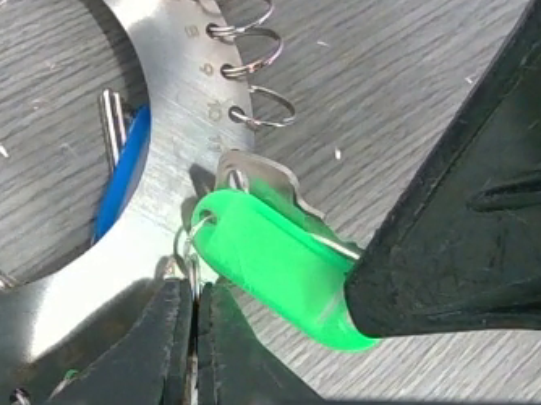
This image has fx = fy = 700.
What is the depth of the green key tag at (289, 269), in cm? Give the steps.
Physical size ≈ 3.8 cm
Opposite edges: (197, 208), (348, 309)
Size in the image = √((348 − 197)² + (309 − 208)²) = 182 px
Distance from the camera = focal length × physical size ÷ size in the image = 700 × 3.8 ÷ 182 = 14.6 cm
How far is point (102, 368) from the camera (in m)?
0.096
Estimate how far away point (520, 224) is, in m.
0.118
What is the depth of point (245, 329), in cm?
11.5
